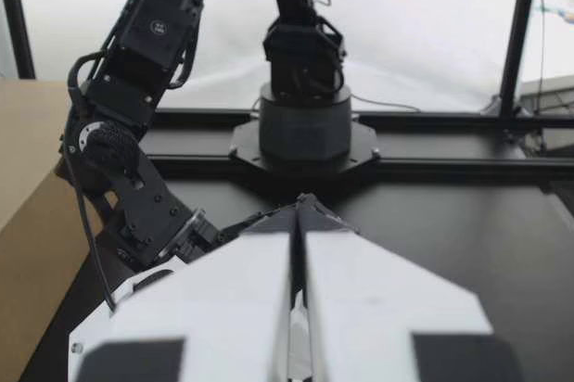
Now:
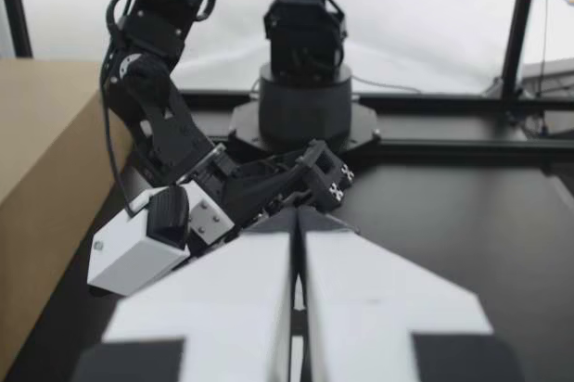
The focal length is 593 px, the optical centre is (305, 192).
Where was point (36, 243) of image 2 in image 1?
[38, 264]
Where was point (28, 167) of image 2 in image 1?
[30, 189]
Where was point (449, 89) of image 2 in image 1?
[448, 107]
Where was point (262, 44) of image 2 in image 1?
[263, 64]
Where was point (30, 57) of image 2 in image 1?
[33, 78]
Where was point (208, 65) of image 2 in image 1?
[209, 84]
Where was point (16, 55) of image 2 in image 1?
[19, 76]
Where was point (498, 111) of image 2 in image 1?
[496, 129]
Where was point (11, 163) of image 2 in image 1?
[14, 186]
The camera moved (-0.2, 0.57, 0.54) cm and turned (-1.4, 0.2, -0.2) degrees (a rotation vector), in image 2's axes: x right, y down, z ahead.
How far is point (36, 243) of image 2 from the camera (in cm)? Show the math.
In image 1: (38, 264)
Lens distortion: small
Without the rotation = (38, 264) rotated by (1.4, -0.2, 0.2) degrees = (36, 249)
Disparity in y = 249 - 243 = 6 px, too small to triangulate
Depth by eye ≈ 49.0 cm
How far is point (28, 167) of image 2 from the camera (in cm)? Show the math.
In image 1: (30, 189)
Lens distortion: small
Without the rotation = (30, 189) rotated by (1.4, -0.2, 0.2) degrees = (27, 174)
Disparity in y = 174 - 167 = 7 px, too small to triangulate
Depth by eye ≈ 47.5 cm
